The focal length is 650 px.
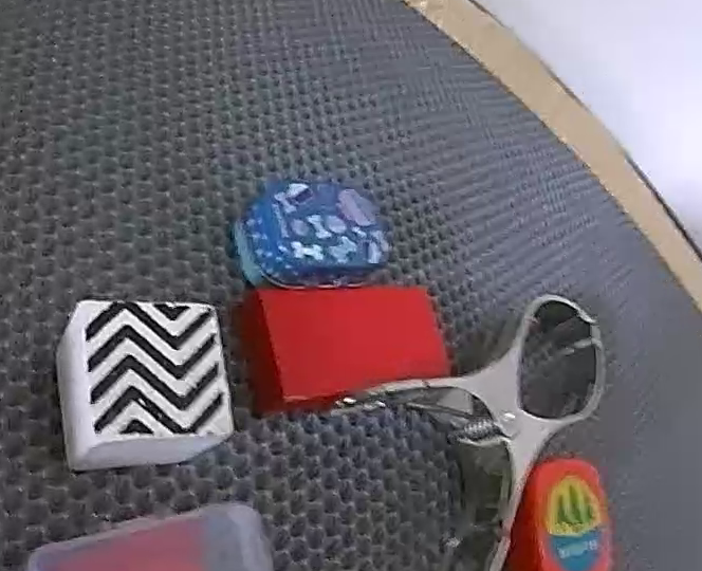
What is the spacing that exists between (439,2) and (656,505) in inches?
10.57

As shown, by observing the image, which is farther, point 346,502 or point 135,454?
point 346,502

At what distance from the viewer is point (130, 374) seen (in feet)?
0.401

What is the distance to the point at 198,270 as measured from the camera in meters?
0.177

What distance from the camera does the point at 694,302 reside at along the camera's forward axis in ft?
1.249

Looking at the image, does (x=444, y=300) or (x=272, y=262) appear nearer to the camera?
(x=272, y=262)

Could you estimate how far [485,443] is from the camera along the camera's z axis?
0.195 metres

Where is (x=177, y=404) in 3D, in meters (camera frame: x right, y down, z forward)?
(-0.035, 0.024, 0.125)

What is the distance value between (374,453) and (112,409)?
0.090m

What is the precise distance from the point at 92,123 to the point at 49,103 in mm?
14

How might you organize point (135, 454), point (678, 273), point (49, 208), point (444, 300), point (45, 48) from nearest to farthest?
point (135, 454) < point (49, 208) < point (45, 48) < point (444, 300) < point (678, 273)

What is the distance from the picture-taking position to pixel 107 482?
0.137 m

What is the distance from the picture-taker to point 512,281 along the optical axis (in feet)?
0.850

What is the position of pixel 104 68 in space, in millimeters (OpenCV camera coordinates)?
(-71, -73, 188)

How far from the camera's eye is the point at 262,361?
166 millimetres

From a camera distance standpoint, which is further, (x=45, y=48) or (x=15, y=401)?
(x=45, y=48)

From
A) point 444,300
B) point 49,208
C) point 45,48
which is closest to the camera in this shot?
point 49,208

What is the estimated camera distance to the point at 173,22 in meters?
0.214

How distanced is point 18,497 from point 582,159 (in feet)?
1.068

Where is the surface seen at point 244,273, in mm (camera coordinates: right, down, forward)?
(-30, -4, 182)

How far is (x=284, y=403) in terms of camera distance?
0.162m

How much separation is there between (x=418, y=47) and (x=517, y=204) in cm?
8.5

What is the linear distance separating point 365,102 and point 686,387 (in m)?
0.233
